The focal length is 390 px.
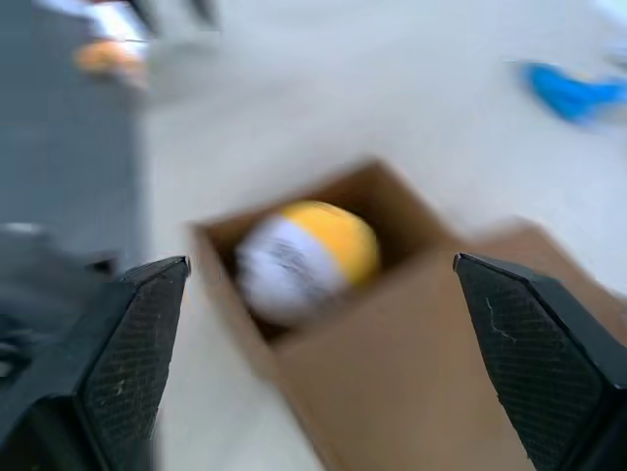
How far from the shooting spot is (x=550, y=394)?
66 millimetres

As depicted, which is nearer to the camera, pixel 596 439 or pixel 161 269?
pixel 596 439

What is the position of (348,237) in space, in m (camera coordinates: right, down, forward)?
(0.026, 0.005, 0.229)

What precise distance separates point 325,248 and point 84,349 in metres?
0.168

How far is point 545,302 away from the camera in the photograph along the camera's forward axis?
0.226ft

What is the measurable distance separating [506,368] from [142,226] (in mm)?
281

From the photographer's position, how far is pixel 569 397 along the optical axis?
6.1 centimetres

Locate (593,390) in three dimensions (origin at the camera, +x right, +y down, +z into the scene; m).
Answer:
(0.044, 0.024, 0.057)

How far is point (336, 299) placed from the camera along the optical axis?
0.714 feet

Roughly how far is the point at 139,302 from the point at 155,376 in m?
0.018

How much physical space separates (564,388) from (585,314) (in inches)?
0.54

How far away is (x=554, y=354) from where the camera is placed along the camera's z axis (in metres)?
0.065

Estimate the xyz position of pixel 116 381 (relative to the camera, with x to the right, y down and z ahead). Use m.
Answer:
(-0.030, 0.025, 0.062)

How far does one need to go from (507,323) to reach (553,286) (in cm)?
1.1

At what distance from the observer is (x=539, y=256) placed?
218mm

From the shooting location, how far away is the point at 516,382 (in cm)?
7.5

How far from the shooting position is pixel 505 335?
8.0 centimetres

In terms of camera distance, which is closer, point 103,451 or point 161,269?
point 103,451

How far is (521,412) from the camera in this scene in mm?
74
